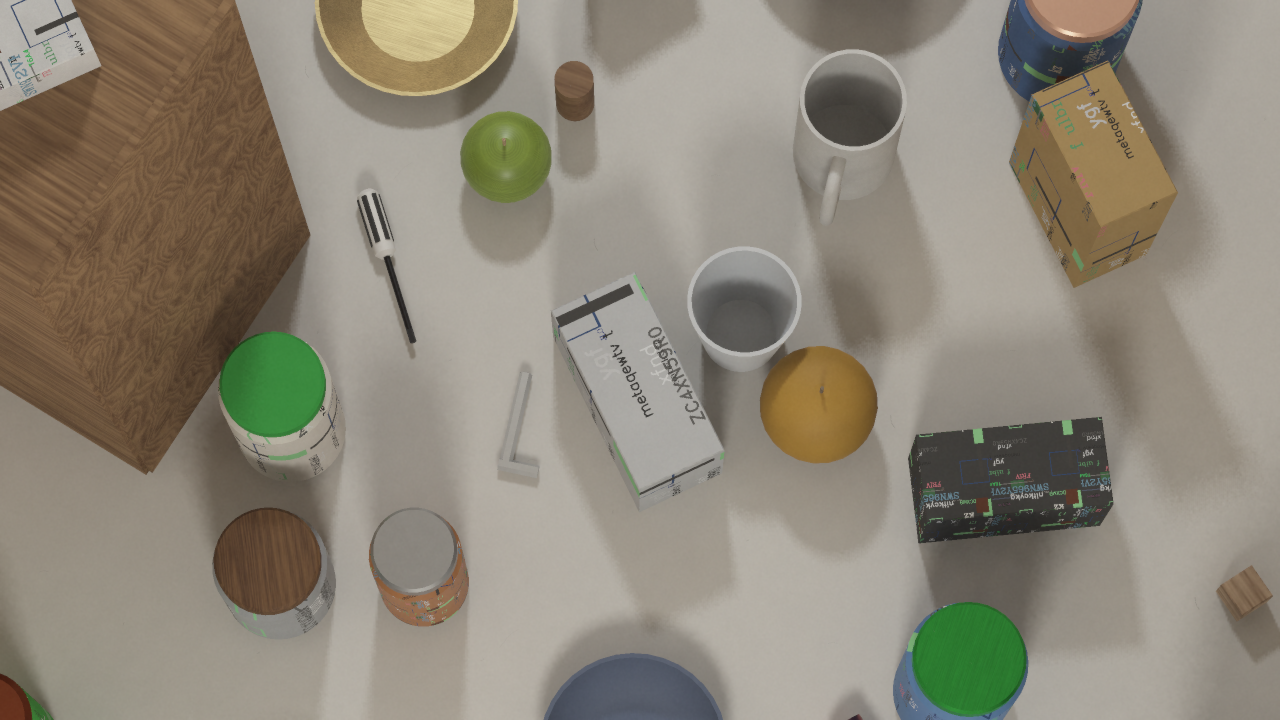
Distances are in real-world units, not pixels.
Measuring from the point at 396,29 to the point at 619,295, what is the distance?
0.28m

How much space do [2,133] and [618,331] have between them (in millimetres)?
533

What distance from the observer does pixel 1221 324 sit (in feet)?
8.02

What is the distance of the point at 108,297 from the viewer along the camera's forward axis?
6.857 feet

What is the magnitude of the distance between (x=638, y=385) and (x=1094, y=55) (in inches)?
15.12

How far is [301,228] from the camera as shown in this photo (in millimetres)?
2425

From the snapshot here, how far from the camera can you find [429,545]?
2.28 meters

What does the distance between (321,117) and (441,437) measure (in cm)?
25.1

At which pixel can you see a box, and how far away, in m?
[1010, 480], 2.340 m

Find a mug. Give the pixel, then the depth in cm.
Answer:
(848, 126), 247.5 cm

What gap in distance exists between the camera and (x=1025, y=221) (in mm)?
2462

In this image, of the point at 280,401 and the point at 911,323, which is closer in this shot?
the point at 280,401

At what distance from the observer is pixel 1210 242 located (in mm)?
2458

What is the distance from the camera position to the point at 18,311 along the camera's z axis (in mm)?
2052

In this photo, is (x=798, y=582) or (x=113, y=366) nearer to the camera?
(x=113, y=366)

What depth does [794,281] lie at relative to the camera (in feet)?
7.74

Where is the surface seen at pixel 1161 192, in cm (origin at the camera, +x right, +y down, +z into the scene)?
(34.7, -11.1, 231.0)

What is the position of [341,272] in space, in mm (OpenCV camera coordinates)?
(-211, -62, 2453)
